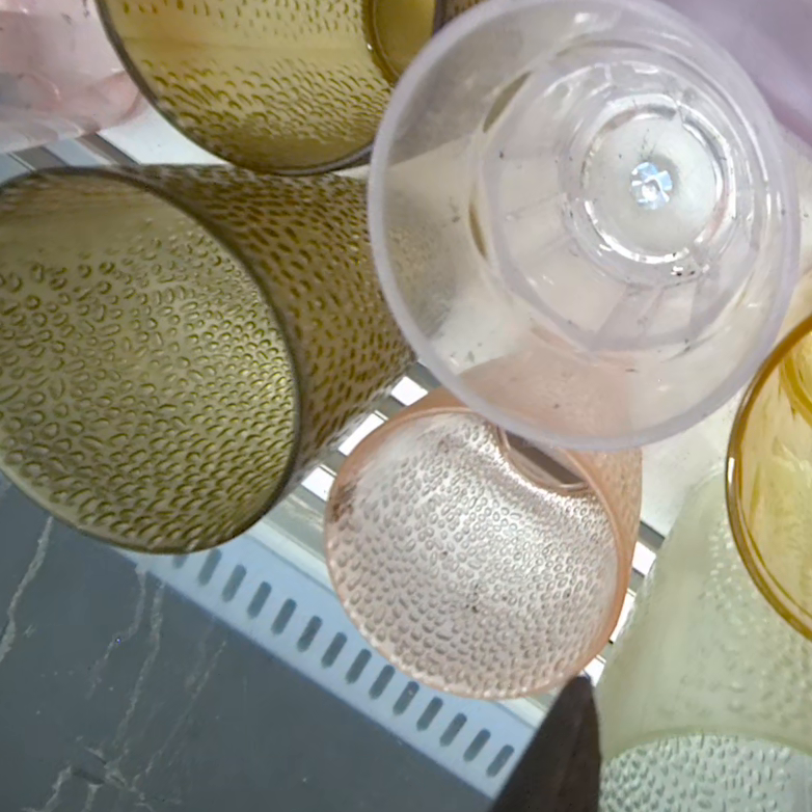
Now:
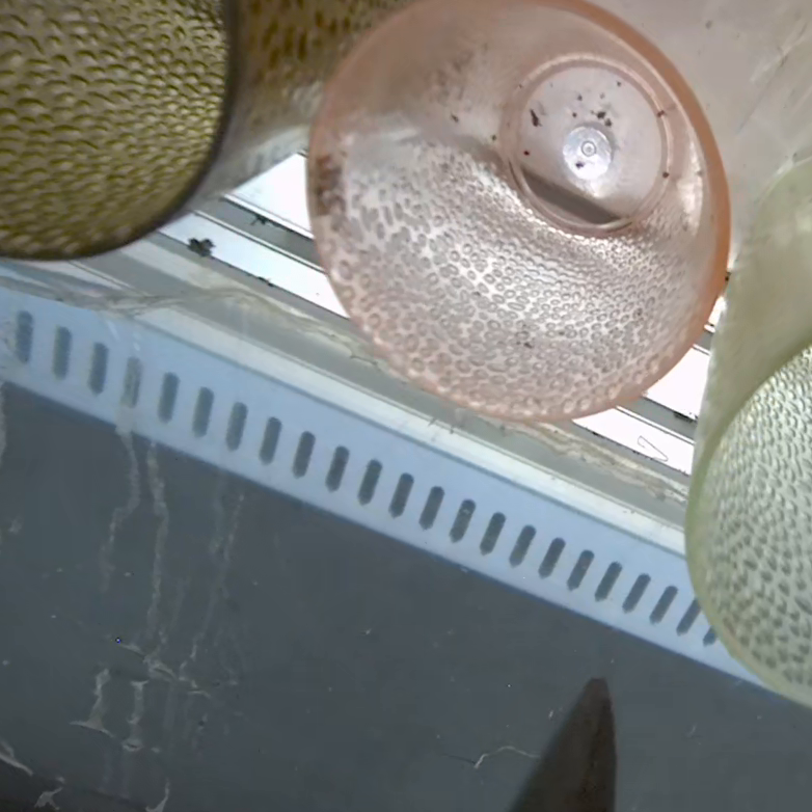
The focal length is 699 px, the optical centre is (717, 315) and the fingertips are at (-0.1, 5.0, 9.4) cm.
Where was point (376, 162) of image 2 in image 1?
[383, 473]
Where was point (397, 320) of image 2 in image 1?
[373, 593]
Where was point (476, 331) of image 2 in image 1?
[435, 595]
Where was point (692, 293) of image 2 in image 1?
[609, 591]
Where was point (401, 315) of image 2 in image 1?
[377, 588]
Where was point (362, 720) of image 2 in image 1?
out of view
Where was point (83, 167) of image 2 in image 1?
[189, 471]
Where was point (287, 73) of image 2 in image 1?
[336, 417]
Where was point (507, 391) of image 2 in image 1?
[446, 663]
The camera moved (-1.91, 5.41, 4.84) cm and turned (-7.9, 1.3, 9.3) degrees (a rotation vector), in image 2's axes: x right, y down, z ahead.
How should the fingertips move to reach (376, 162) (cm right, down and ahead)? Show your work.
Same point in image 1: (383, 473)
Lens distortion: small, but non-square pixels can throw off triangulation
Depth by eye ≈ 13.1 cm
Right of the camera ≈ -6.4 cm
Down from the camera ≈ -2.7 cm
Offset = (right, down, depth) - fingertips = (-6.4, -2.7, 13.1) - (-0.1, 5.0, 9.4) = (-6.3, -7.7, 3.7) cm
If I closed now, would that point be between the fingertips? no
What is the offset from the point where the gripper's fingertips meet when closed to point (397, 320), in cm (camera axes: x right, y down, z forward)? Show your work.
Same point in image 1: (373, 593)
Lens distortion: small, but non-square pixels can throw off triangulation
Depth by eye ≈ 13.5 cm
Right of the camera = (x - centre x) × depth / focal length = (397 - 717) × 13.5 / 699 = -6.2 cm
Down from the camera = (y - centre y) × depth / focal length = (320 - 315) × 13.5 / 699 = 0.1 cm
Offset = (right, down, depth) - fingertips = (-6.2, 0.1, 13.5) - (-0.1, 5.0, 9.4) = (-6.1, -4.9, 4.1) cm
If I closed now, would that point be between the fingertips? no
